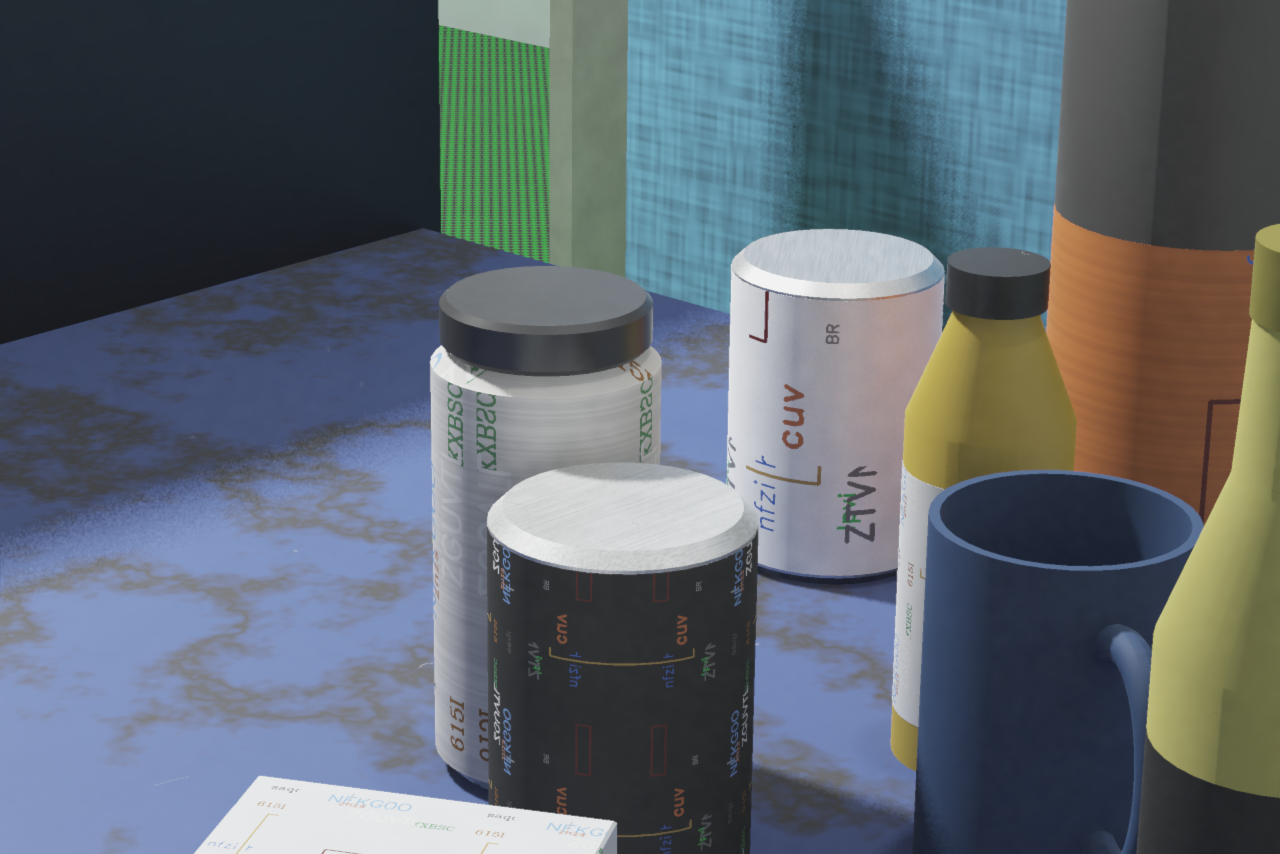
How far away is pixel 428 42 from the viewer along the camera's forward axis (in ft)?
4.71

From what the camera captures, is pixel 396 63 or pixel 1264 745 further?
pixel 396 63

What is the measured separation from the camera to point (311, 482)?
113.7 cm

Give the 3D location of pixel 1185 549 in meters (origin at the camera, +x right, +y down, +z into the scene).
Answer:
(0.145, 0.033, 0.797)

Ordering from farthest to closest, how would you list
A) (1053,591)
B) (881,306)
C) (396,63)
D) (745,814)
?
(396,63) → (881,306) → (745,814) → (1053,591)

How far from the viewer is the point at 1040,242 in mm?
1425

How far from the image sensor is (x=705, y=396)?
4.052ft

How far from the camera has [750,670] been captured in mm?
822

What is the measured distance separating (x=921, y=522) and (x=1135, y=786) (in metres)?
0.14

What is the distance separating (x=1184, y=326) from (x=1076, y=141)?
65mm

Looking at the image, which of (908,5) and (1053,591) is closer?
(1053,591)

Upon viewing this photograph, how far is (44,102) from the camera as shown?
127.5cm

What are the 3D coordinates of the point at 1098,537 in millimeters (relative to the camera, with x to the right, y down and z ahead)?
(130, 31, 853)

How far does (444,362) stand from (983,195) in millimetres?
625

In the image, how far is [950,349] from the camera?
2.871 ft

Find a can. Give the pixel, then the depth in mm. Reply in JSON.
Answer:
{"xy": [625, 653], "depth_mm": 792}

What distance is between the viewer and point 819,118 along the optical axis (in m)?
1.50

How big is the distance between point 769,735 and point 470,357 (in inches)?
6.63
